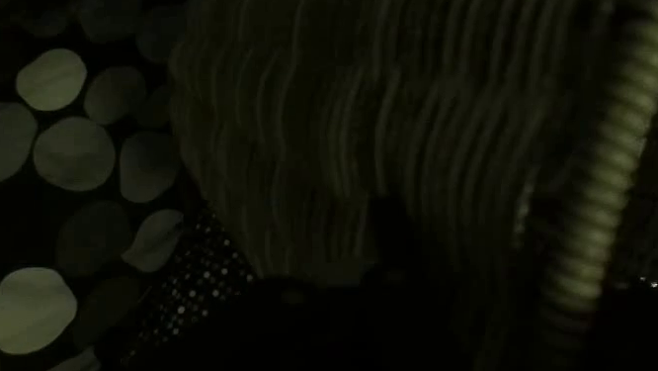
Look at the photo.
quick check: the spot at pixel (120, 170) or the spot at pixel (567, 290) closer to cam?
the spot at pixel (567, 290)

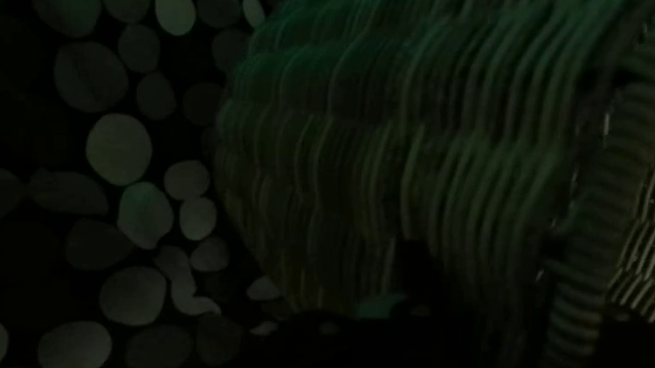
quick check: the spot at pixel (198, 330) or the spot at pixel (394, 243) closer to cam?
the spot at pixel (394, 243)

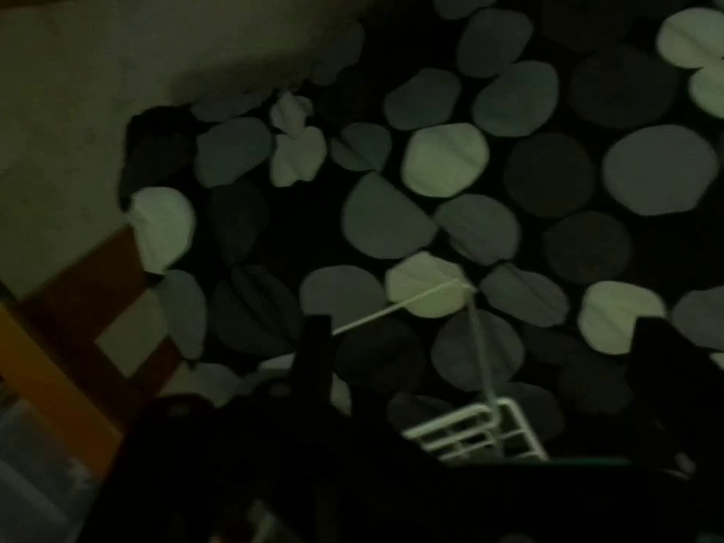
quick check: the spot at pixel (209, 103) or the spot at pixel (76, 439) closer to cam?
the spot at pixel (76, 439)

